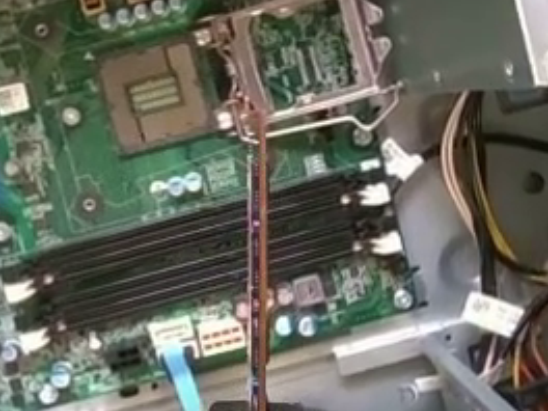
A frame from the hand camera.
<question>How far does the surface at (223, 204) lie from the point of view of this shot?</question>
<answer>34.1 centimeters</answer>
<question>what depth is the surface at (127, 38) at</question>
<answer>33.4 centimeters</answer>
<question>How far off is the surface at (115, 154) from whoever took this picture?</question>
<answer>33.9 centimeters</answer>
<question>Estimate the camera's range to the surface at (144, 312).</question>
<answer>34.7 centimeters</answer>
